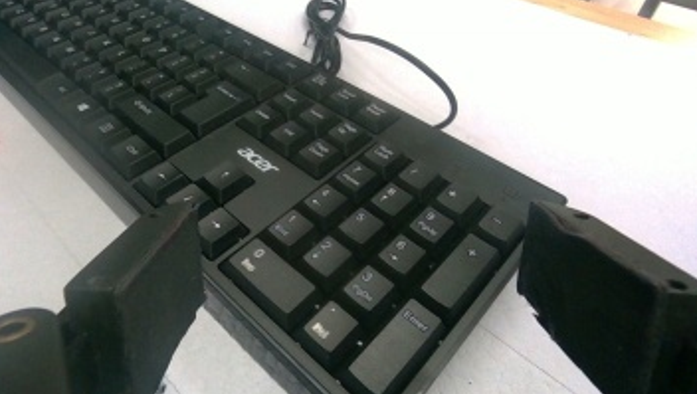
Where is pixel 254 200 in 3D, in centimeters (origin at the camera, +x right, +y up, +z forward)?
(-3.9, -0.2, 17.6)

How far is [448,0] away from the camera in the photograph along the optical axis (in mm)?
372

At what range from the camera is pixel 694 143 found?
0.25 metres

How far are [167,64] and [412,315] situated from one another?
191 millimetres

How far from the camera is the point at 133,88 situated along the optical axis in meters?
0.23

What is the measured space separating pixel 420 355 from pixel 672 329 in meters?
0.08

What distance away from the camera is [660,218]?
8.19 inches

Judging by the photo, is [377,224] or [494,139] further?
[494,139]

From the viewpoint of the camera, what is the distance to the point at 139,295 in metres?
0.07

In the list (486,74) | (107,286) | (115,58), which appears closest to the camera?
(107,286)

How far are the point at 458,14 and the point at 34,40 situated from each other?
0.30 m

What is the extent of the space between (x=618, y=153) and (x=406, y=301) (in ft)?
0.54

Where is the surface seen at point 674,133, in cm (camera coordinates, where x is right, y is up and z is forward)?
(18.7, 3.6, 25.9)

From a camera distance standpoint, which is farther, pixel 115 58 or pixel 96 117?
pixel 115 58

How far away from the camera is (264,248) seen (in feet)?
0.52

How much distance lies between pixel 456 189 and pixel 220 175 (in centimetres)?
10.0

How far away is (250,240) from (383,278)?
52 mm

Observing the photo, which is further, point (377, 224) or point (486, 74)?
point (486, 74)

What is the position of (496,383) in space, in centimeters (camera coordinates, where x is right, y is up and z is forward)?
(5.0, -6.4, 14.9)

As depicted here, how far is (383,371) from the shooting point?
12.9cm

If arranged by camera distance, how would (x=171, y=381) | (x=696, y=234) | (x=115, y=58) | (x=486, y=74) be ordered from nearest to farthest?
(x=171, y=381), (x=696, y=234), (x=115, y=58), (x=486, y=74)

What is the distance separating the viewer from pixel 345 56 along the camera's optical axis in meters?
0.29

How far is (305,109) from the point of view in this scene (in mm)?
218
